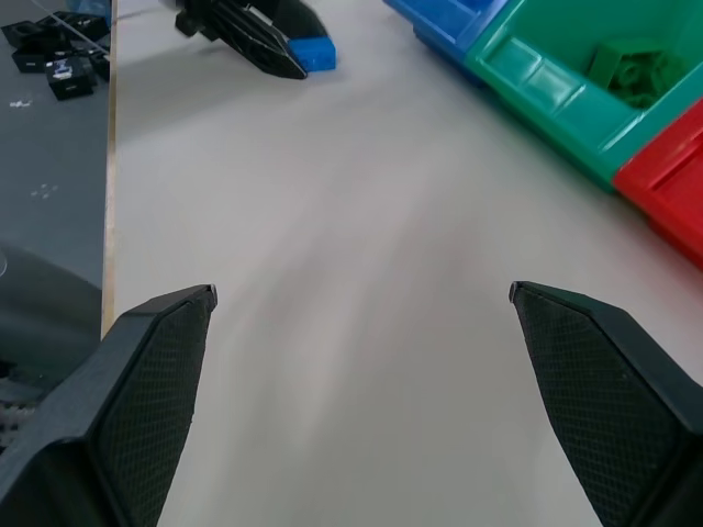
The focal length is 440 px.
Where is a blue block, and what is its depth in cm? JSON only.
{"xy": [315, 54], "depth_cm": 29.2}
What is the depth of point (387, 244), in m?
0.203
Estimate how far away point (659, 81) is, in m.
0.262
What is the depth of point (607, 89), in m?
0.263
